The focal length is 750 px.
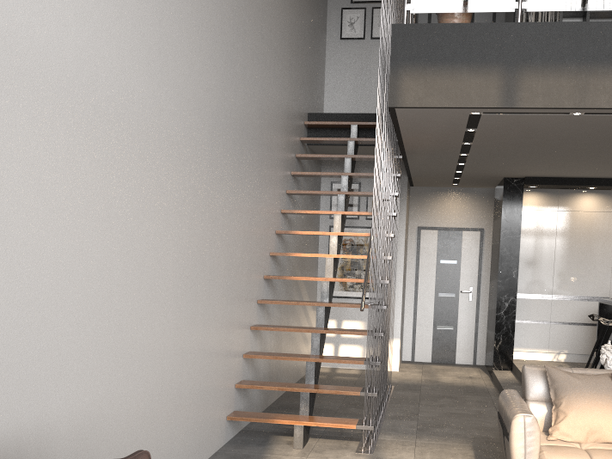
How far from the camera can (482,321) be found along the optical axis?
11.2 metres

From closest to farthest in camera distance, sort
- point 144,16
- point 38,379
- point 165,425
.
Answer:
1. point 38,379
2. point 144,16
3. point 165,425

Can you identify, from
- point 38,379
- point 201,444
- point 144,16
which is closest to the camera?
point 38,379

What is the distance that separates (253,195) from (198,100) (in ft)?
5.38

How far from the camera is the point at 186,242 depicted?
16.0 feet

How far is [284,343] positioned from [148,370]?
159 inches

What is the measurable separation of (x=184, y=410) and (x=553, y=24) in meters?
3.77

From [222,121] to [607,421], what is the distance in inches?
133

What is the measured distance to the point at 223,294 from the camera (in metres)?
5.76

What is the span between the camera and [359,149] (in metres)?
9.55

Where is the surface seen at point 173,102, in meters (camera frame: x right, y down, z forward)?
(-0.79, -0.74, 4.62)

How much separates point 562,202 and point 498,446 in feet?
16.1

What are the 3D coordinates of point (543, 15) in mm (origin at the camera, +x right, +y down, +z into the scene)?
(2947, -2624, 9747)

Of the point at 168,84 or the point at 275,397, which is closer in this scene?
the point at 168,84

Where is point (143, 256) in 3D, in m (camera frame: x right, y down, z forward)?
(-0.89, 0.15, 4.16)

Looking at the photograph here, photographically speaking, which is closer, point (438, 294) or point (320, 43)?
point (320, 43)

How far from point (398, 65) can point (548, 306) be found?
17.9ft

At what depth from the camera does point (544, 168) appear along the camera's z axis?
8.94m

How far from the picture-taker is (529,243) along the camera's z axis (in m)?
10.1

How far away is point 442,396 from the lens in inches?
329

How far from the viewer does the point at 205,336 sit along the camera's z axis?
5309 mm

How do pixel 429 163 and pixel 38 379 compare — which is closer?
pixel 38 379

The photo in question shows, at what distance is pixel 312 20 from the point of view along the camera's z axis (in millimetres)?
9447
